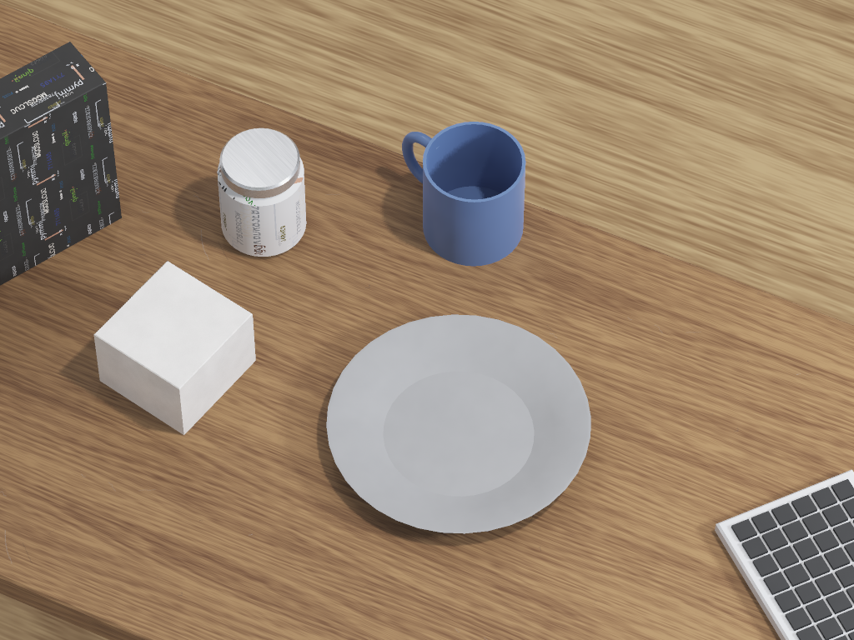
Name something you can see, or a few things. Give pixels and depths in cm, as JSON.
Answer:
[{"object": "mug", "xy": [470, 191], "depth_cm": 315.9}, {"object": "box", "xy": [175, 347], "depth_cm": 297.6}]

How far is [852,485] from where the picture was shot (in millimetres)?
2962

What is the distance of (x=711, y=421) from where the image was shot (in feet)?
9.899

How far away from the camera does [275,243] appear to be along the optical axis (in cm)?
310.1

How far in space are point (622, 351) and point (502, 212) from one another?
0.524 feet

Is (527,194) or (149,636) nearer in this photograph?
(149,636)

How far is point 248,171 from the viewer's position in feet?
10.009

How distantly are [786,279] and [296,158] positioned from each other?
1.198 m

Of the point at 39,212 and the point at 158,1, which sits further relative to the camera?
the point at 158,1

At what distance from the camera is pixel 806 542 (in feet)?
9.596

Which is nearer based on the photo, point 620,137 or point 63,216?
point 63,216

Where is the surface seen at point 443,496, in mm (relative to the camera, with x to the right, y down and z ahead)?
(14, 149, 2967)

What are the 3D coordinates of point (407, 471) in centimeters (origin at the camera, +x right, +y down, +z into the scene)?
(-1.7, 12.8, 298.2)

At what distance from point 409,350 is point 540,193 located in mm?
1181

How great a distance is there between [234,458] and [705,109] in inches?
56.23

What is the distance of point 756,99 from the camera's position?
4.287 metres

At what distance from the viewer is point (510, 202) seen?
3061 mm

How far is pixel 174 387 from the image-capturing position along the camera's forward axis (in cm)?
295.6
